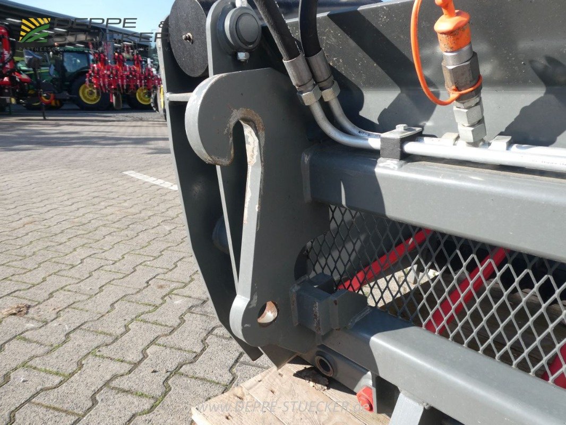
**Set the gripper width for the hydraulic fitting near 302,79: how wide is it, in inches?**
1.1 in

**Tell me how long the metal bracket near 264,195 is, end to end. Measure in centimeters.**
40.9 cm

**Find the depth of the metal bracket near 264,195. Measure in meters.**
1.065 m

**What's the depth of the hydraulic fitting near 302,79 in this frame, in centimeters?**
102.1 cm

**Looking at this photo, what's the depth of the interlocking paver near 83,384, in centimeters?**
138.2 cm

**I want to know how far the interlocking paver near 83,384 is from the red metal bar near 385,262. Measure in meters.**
0.610 m

